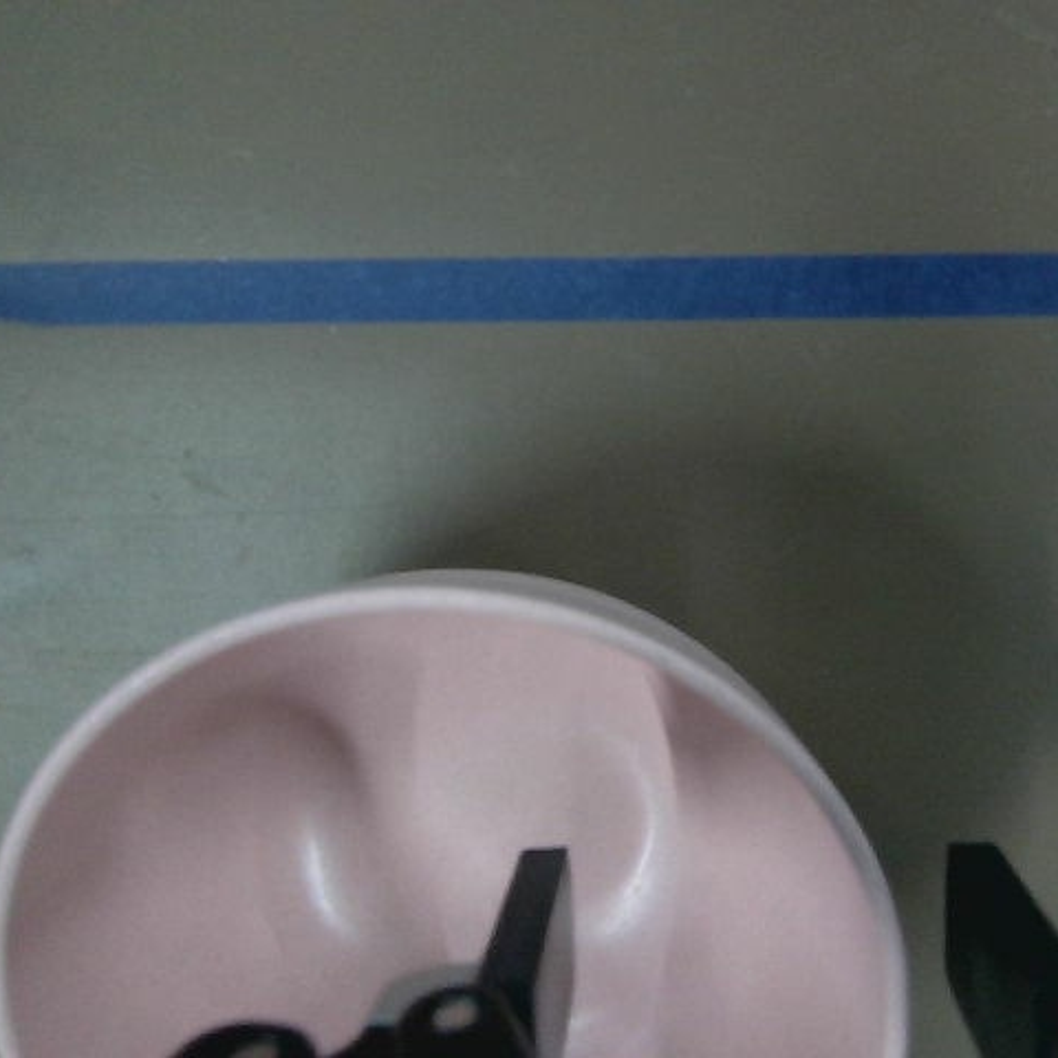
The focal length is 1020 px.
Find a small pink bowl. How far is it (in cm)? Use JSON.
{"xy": [283, 825], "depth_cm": 17.6}
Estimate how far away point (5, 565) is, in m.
0.177
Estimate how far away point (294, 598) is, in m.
0.178
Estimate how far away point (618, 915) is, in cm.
18.3
